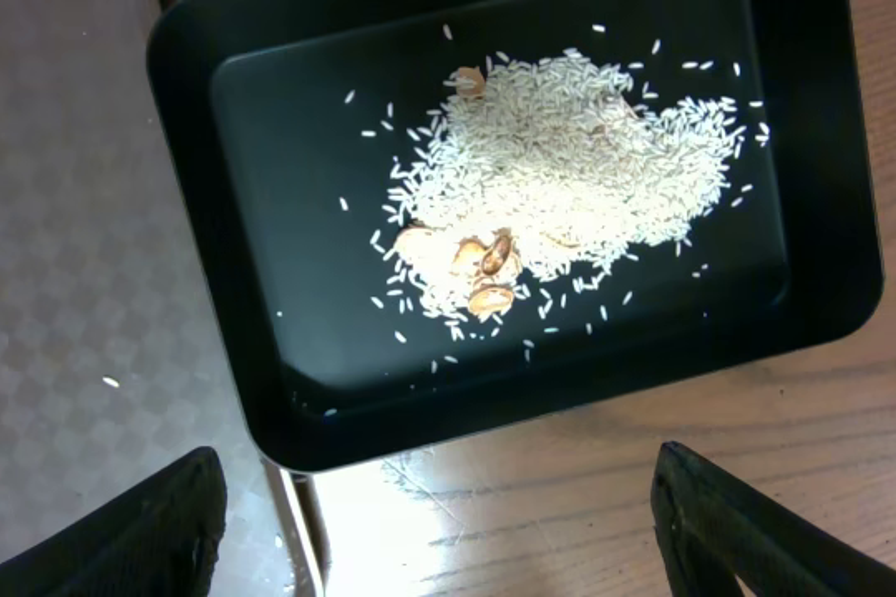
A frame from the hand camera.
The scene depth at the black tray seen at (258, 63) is 23.4 cm.
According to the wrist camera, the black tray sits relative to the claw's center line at 6.6 cm up.
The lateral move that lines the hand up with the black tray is 7.5 cm left.
